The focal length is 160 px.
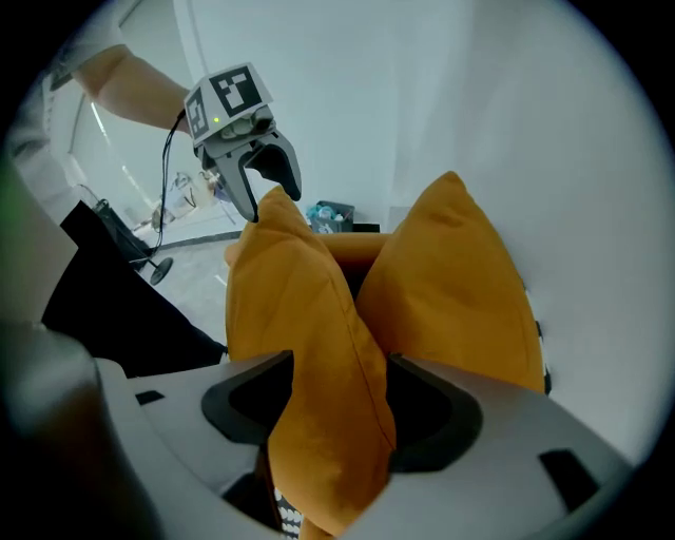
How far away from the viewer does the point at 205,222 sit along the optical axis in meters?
1.248

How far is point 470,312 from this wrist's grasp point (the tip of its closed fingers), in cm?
13.2

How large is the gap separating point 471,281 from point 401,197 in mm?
821

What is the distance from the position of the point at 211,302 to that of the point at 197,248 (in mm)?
860

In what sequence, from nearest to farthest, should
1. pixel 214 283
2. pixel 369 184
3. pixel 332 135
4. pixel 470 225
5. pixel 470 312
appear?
pixel 470 312, pixel 470 225, pixel 332 135, pixel 369 184, pixel 214 283

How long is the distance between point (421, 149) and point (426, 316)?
0.719 m

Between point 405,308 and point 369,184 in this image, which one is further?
point 369,184

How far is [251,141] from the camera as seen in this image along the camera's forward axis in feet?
0.510

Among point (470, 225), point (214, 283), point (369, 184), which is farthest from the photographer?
point (214, 283)

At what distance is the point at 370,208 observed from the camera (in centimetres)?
103.8

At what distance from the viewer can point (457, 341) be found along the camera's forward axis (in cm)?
11.2

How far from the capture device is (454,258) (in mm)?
144

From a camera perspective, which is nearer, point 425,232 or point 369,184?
point 425,232

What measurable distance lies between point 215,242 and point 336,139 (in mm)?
1536

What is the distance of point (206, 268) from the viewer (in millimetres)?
1259

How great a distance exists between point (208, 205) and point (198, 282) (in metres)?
0.693

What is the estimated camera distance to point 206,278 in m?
1.186

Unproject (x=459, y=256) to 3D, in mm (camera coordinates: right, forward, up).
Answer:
(128, 142, 17)

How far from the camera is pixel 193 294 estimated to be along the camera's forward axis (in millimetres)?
1106

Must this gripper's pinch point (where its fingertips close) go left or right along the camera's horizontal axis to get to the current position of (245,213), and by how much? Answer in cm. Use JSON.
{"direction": "left", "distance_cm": 8.0}

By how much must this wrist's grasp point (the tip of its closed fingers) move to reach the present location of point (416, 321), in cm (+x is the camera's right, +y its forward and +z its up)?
(8.5, 3.7, 0.6)

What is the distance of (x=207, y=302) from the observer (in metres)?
1.055

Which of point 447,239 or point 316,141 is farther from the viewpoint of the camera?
point 316,141

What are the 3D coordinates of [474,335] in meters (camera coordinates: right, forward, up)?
(0.120, 0.107, -0.055)

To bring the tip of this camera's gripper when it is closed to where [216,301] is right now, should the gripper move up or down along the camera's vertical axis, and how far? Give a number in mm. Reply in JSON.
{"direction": "down", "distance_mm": 163}

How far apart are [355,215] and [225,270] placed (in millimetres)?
1174

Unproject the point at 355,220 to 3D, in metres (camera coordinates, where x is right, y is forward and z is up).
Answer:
(0.145, 1.147, 0.389)
